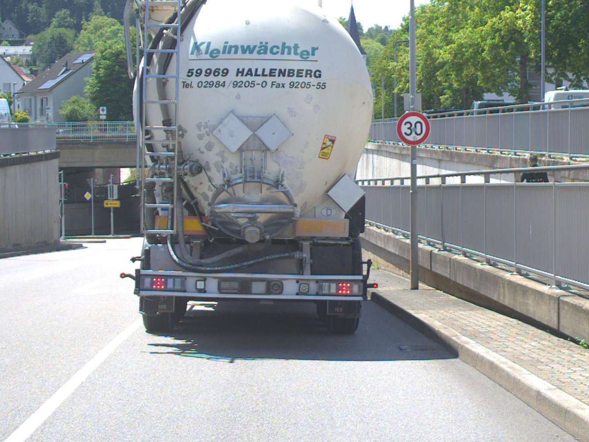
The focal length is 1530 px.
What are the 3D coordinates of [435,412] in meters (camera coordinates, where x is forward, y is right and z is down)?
(11.15, 1.03, 1.39)

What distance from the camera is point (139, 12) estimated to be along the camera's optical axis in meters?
15.5

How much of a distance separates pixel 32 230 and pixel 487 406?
51.9 m

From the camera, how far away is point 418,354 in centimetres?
1593

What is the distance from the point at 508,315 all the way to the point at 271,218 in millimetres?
5322

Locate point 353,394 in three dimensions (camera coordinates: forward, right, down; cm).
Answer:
(1229, 47, 138)

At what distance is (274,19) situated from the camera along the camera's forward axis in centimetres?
1548

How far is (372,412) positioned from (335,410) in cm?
28

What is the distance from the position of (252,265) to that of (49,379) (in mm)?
3107

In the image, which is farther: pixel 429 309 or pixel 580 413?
pixel 429 309

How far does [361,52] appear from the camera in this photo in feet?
51.3

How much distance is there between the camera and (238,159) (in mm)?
15294

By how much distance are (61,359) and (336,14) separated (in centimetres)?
444

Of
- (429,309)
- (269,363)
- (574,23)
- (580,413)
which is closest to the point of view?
(580,413)

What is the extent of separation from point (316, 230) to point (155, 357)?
2145 millimetres

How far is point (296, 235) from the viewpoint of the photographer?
52.2 ft

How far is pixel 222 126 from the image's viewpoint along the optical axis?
50.2 feet

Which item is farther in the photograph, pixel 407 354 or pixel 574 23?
pixel 574 23

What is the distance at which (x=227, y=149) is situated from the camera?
604 inches

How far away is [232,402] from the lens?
1154cm

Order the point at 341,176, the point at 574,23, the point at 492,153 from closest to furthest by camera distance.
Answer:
1. the point at 341,176
2. the point at 574,23
3. the point at 492,153

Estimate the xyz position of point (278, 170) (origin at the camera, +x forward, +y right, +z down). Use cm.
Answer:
(1530, -16, -50)

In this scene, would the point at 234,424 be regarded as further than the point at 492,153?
No
